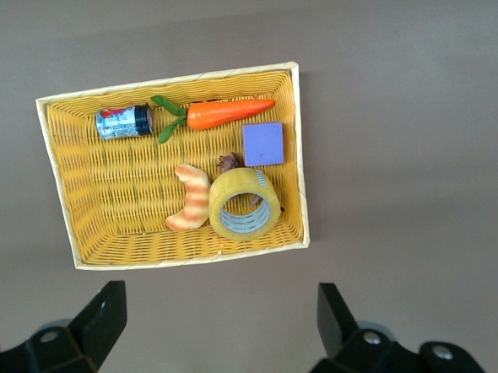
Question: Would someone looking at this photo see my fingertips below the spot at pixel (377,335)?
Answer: No.

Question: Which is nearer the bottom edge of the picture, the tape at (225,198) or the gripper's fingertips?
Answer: The gripper's fingertips are closer to the bottom edge than the tape at (225,198).

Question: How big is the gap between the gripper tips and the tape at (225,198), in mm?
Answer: Estimated at 327 mm.

